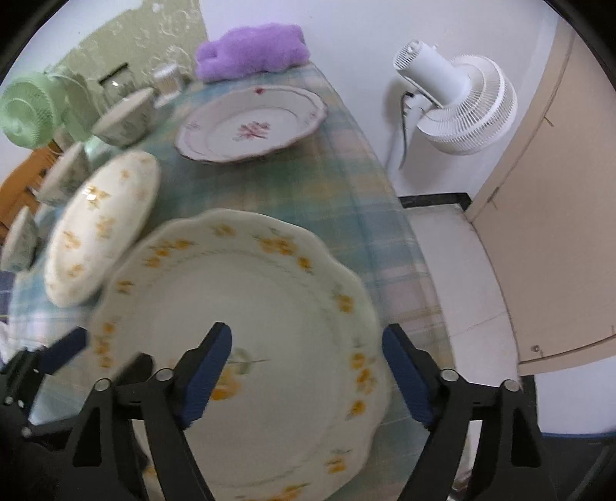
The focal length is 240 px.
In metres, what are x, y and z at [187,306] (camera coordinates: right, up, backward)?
(-0.091, -0.032, -0.163)

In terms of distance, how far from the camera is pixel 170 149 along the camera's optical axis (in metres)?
0.26

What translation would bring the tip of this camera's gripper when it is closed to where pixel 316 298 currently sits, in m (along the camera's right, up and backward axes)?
(0.005, 0.015, -0.017)

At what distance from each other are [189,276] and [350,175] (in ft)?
0.55

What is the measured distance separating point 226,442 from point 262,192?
207 mm

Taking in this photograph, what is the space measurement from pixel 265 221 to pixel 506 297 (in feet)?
3.94

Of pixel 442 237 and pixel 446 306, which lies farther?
pixel 442 237

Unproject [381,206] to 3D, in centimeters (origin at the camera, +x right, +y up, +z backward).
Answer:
(6.6, 5.0, -19.6)

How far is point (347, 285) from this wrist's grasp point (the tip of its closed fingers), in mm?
33

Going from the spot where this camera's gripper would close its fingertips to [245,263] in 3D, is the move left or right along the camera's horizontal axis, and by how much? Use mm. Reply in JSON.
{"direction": "left", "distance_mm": 44}

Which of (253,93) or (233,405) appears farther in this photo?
(253,93)

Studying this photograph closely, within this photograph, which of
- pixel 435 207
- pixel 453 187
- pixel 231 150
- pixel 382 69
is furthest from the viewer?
pixel 435 207

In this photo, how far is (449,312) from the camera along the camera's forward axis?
2.800ft

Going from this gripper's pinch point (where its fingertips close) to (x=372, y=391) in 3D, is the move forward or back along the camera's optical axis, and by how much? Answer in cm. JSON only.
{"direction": "back", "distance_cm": 2.0}

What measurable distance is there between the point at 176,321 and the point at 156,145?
10.76 inches

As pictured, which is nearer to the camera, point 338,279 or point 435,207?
point 338,279

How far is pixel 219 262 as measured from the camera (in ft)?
0.54

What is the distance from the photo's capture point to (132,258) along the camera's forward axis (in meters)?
0.15

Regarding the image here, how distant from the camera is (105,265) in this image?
0.15 m

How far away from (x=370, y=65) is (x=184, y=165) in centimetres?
52.5

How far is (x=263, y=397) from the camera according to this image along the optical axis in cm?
13.8

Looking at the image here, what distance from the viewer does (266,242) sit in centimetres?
15.6

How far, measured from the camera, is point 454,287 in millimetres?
894

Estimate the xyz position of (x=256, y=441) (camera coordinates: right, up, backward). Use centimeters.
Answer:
(-3.3, -11.9, -12.4)

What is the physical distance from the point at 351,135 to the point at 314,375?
24.5cm

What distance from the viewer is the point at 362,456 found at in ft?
0.29

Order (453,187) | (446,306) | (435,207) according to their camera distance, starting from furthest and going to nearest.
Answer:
(435,207)
(453,187)
(446,306)
